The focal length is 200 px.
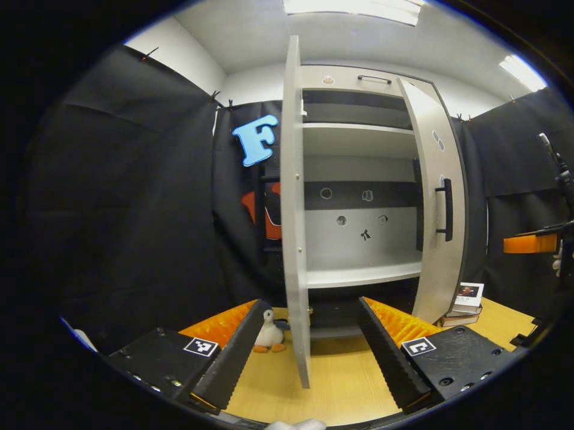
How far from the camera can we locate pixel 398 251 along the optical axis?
2.334 ft

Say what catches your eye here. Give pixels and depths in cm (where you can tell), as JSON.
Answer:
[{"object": "cabinet", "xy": [360, 197], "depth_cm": 72.4}, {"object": "small toy duck", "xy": [269, 335], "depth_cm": 67.1}, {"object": "wooden table", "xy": [342, 388]}, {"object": "pale shelves", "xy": [363, 275], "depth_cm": 49.8}]

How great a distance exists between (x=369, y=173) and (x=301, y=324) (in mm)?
694

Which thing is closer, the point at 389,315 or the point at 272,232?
the point at 389,315

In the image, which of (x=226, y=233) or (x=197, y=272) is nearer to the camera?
(x=197, y=272)

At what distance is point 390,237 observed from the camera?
0.726 meters

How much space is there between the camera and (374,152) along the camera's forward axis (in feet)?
2.139

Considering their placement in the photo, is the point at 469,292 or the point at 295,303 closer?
the point at 295,303

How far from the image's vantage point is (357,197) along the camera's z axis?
725mm

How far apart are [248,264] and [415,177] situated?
42.37 inches

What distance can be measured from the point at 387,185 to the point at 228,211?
0.882m

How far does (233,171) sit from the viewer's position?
1.134 metres

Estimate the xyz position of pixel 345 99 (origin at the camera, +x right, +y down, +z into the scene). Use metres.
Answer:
(0.173, -0.435, 0.507)

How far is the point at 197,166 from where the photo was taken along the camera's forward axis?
951 mm

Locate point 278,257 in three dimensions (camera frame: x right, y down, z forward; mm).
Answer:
(-58, 294, 1157)

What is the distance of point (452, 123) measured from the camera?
0.376 m

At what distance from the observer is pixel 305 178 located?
2.407 ft

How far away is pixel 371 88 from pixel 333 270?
674mm
